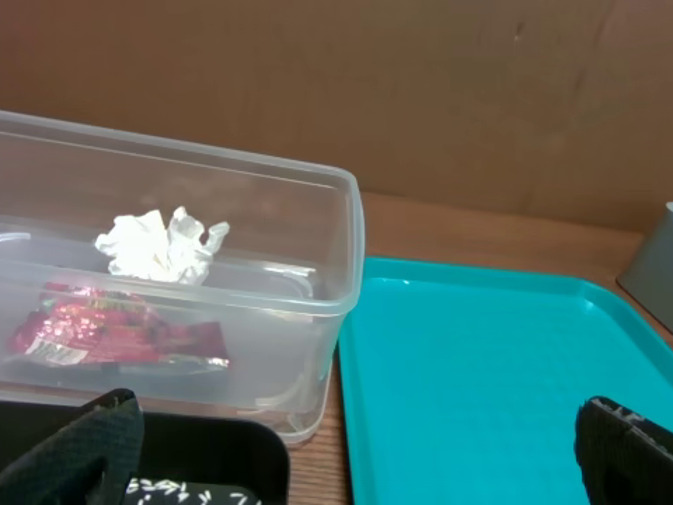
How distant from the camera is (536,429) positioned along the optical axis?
0.305 metres

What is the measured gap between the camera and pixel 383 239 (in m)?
0.510

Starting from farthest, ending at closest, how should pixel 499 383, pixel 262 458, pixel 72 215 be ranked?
pixel 72 215 → pixel 499 383 → pixel 262 458

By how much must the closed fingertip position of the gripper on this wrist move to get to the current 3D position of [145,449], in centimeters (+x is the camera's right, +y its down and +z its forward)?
(-10.0, 6.5, 13.8)

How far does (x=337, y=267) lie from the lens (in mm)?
337

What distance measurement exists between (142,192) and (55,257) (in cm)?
8.6

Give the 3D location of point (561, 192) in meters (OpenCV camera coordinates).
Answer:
(0.317, -0.084, 0.622)

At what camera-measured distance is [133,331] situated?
25.1cm

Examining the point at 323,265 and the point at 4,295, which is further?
the point at 323,265

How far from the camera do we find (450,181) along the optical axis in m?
0.613

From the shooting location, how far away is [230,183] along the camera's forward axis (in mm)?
381

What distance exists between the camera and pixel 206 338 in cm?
24.9

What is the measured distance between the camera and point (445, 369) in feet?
1.129

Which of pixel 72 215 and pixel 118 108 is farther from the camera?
pixel 118 108

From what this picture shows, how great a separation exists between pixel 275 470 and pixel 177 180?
251 mm

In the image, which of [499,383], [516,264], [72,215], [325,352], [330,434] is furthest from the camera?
[516,264]

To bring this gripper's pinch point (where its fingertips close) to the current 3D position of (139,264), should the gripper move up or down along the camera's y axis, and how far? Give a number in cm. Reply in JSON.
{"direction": "up", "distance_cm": 2.6}

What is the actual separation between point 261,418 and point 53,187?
26.6 cm

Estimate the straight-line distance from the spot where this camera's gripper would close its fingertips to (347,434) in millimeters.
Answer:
189

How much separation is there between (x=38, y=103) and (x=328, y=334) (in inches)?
20.99

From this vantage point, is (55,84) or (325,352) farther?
(55,84)

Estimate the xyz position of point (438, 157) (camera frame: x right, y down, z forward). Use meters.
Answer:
(0.135, -0.125, 0.596)

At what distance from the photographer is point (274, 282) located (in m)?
0.400

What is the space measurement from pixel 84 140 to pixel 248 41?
0.244m

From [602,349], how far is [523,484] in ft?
0.599

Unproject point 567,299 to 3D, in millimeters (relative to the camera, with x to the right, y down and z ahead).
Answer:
(238, 49, 456)

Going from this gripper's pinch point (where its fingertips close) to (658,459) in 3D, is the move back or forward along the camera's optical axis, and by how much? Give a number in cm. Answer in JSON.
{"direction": "back", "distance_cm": 2.8}
